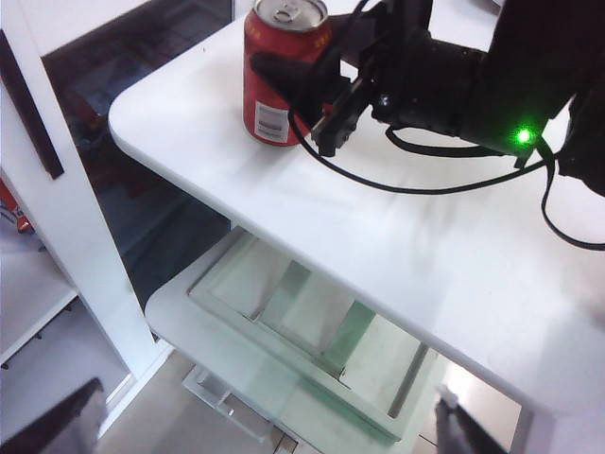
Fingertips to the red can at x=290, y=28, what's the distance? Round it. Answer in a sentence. Measured at the fingertips, my distance to the red can at x=290, y=28 is 10 inches.
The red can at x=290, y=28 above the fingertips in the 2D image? Yes.
